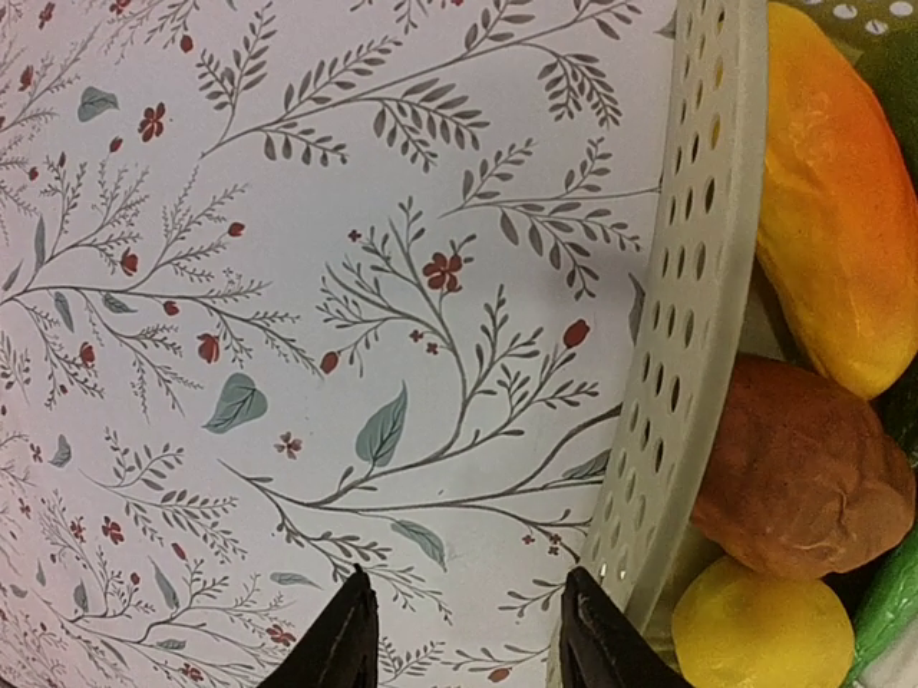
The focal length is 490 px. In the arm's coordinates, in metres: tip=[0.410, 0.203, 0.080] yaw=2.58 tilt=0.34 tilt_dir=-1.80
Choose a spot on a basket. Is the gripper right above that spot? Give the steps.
Basket: at (703, 92)
Going straight down, the gripper lands at: (489, 466)
Error right in the picture ≈ 0.053 m
Error up in the picture ≈ 0.107 m
Picture right, in the arm's axes = (cos(yaw), sin(yaw)) = (cos(2.58), sin(2.58)) = (-0.846, 0.533)
Picture up, in the arm's axes = (-sin(yaw), cos(yaw)) = (-0.533, -0.846)
Move = error right × picture right + error up × picture up = 0.053 × (-0.846, 0.533) + 0.107 × (-0.533, -0.846) = (-0.102, -0.062) m
New position = tip + move = (0.410, 0.203) + (-0.102, -0.062) = (0.308, 0.141) m
Distance to move = √((-0.102)² + (-0.062)²) = 0.119 m
Lined up (within 0.02 m)? 0.119 ≥ 0.02, so no
